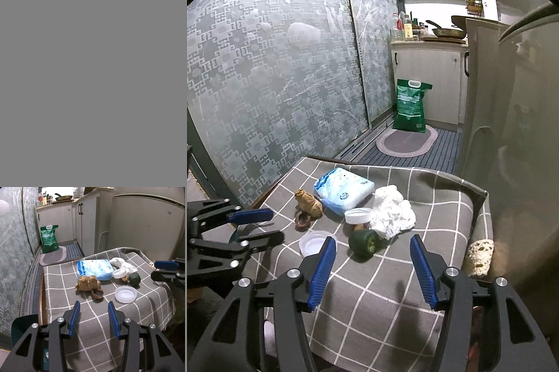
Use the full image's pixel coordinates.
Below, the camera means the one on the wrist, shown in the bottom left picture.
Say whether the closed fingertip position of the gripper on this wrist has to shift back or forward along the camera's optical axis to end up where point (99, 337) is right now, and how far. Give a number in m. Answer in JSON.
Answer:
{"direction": "back", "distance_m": 0.031}

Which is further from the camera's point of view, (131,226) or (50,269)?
(131,226)

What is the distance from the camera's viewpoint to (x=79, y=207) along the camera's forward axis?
67.9 centimetres

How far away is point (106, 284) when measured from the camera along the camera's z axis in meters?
0.180

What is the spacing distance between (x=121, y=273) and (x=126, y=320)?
11.5 centimetres

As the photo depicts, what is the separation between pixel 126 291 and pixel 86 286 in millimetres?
75

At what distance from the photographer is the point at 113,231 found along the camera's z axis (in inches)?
16.92

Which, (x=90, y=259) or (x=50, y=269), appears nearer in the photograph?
(x=50, y=269)

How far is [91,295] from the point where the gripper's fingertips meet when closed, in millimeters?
29

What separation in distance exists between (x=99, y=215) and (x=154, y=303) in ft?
1.731

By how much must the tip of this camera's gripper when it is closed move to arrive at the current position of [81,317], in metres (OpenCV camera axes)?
(-0.017, 0.017, -0.013)

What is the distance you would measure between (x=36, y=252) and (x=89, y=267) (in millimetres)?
1137

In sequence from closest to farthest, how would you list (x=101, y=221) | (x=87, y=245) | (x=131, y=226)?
(x=131, y=226)
(x=101, y=221)
(x=87, y=245)

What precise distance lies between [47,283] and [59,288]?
26mm

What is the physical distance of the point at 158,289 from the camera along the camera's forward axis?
14.8 centimetres

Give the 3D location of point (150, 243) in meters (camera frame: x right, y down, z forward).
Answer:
(0.192, -0.121, 0.224)

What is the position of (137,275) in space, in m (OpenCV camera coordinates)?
(0.092, -0.008, 0.164)

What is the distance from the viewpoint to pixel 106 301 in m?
0.146

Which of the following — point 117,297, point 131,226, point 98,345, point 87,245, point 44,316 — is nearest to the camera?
point 98,345

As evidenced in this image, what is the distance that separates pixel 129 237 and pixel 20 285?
766 mm

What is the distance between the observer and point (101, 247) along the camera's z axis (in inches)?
22.74

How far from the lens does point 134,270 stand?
7.04 inches

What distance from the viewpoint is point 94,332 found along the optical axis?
0.327 ft

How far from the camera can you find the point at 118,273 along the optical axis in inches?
6.97

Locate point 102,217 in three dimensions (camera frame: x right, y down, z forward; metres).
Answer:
(0.063, -0.374, 0.434)

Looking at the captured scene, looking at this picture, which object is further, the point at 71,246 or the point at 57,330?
the point at 71,246

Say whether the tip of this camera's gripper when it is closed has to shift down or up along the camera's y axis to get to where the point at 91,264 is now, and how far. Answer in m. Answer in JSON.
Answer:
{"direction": "up", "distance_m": 0.070}
